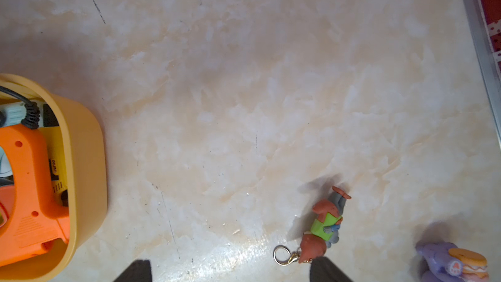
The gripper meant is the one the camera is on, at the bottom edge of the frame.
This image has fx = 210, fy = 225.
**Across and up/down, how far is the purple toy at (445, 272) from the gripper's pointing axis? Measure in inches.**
Aligning the claw with the purple toy at (445, 272) in the gripper frame takes 8.7 inches to the right and 4.1 inches down.

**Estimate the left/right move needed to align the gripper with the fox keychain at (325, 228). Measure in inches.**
I'd say 4.0 inches to the right.

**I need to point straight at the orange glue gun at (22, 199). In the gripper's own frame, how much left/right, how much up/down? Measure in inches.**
You'd move 7.0 inches to the left and 0.9 inches down.

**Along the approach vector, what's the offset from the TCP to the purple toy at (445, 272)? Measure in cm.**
The purple toy at (445, 272): 7.9 centimetres.

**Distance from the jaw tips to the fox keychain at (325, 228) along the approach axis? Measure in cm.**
Around 10.2 centimetres to go.

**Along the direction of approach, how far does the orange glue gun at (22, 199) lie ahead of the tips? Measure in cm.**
Looks like 8.0 centimetres.

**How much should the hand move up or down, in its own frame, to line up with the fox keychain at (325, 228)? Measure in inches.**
The gripper's vertical error to the fox keychain at (325, 228), expressed in its own frame, is 2.8 inches down.

